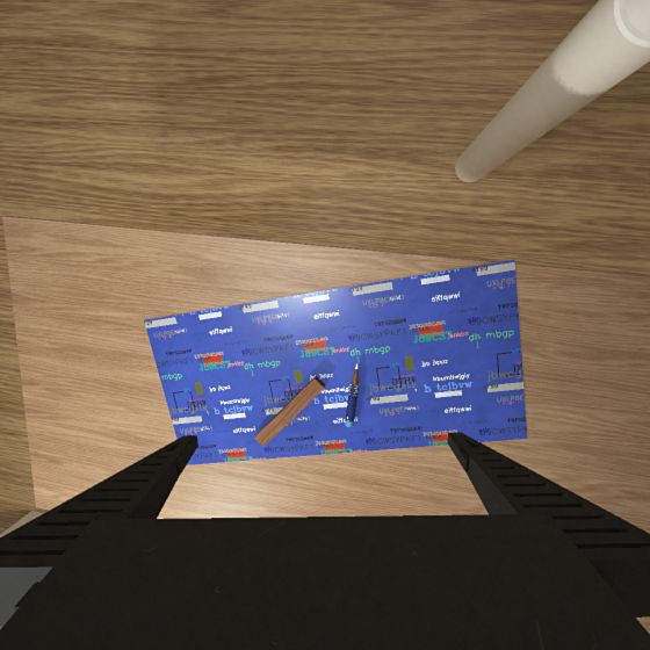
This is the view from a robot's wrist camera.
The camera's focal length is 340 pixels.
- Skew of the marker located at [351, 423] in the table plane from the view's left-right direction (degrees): 84 deg
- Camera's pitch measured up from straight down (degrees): 15 deg
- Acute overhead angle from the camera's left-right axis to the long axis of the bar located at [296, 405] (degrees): 47 deg
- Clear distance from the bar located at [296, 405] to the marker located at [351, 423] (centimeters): 3.4 centimetres
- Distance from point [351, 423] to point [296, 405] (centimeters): 8.2 centimetres
